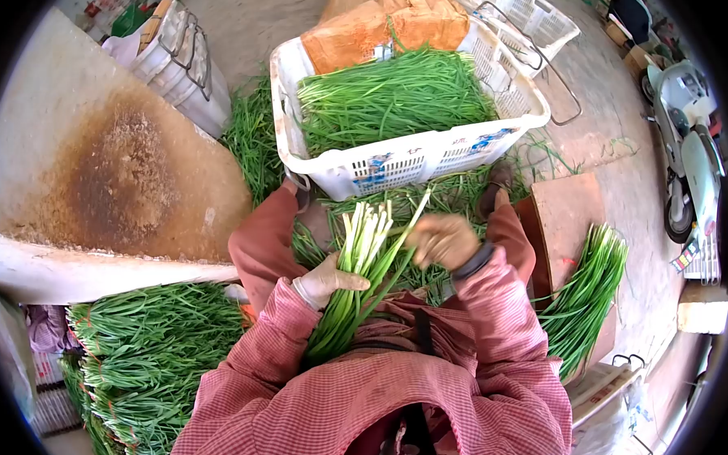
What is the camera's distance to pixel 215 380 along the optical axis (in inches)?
9.09

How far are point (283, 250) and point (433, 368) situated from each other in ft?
1.177

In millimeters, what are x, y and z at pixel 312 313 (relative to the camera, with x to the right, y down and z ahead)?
(-70, 119, 322)

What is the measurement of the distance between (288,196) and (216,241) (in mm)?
255

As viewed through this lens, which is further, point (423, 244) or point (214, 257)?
point (214, 257)

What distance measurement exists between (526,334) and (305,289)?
307mm

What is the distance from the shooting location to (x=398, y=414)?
0.175 m

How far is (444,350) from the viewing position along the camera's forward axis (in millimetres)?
388

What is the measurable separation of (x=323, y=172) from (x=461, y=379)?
47.6 cm

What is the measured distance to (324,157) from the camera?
0.478 meters

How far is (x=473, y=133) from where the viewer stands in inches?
19.53

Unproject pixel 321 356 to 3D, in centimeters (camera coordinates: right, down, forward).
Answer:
(-6.5, 20.2, 34.8)

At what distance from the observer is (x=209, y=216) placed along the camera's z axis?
0.494 meters

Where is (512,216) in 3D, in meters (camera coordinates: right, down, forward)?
(0.389, -0.030, 0.566)

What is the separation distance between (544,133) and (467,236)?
0.941 metres

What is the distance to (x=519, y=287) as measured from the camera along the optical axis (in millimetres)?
268

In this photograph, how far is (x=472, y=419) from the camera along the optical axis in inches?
6.30

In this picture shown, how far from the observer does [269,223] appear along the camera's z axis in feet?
1.699

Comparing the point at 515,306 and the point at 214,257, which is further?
the point at 214,257

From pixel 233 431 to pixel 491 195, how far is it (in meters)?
0.860
